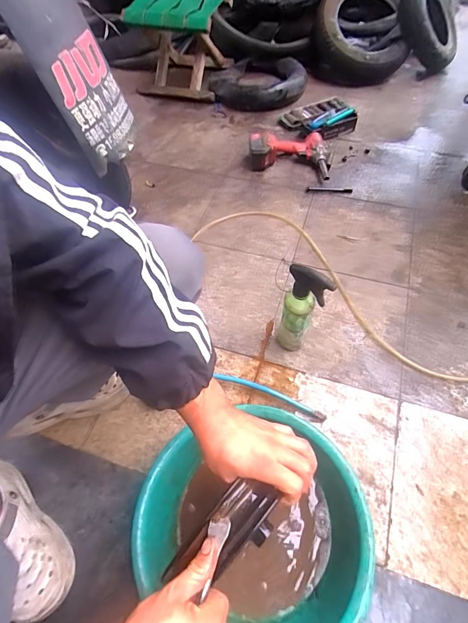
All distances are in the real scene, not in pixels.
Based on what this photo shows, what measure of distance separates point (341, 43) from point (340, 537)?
5.312ft

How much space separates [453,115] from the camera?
1.24m

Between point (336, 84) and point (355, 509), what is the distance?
144.8 cm

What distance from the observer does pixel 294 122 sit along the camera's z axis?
1227 mm

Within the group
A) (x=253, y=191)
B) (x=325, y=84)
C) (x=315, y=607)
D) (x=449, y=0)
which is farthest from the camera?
(x=449, y=0)

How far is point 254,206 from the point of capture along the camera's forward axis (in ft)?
3.38

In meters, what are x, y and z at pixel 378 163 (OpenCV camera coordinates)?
(0.480, -0.494, 1.122)

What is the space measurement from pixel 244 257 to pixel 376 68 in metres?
1.12

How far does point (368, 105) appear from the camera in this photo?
53.49 inches

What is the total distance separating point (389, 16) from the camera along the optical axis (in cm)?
135.8

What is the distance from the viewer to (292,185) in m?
1.08

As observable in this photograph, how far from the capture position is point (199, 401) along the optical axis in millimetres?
392

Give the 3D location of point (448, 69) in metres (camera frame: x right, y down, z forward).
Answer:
(0.933, -1.054, 1.469)

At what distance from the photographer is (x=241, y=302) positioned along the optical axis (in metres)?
0.85

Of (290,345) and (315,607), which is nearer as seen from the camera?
(315,607)

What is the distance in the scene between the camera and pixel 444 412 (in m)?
0.69

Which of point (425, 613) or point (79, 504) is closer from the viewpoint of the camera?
point (425, 613)

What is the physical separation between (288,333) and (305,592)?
1.444 feet

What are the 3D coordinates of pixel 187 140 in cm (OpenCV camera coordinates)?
(-16.8, -62.1, 122.7)

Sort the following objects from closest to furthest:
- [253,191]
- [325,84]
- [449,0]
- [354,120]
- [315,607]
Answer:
[315,607] < [253,191] < [354,120] < [325,84] < [449,0]

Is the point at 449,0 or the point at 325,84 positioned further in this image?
the point at 449,0

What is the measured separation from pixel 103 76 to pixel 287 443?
0.71m

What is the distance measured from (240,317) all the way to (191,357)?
0.47 m
